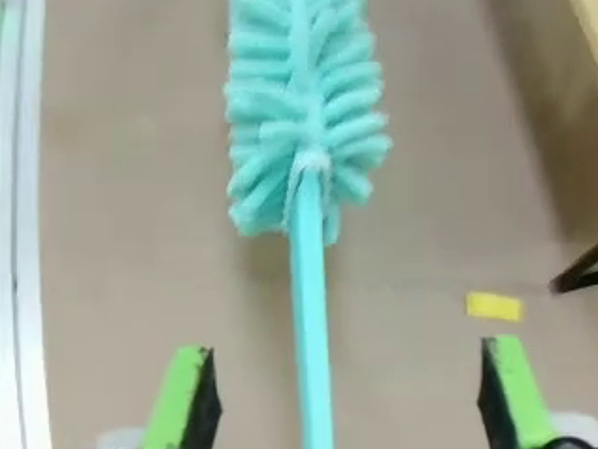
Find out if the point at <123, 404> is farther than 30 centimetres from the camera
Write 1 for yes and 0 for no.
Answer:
1
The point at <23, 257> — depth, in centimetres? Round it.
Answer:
66 centimetres
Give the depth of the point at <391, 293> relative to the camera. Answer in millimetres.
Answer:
511 millimetres
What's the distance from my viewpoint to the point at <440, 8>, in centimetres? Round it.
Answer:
60 centimetres
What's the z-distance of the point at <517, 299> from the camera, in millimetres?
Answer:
510 millimetres
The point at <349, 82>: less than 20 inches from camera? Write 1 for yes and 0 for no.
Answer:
1
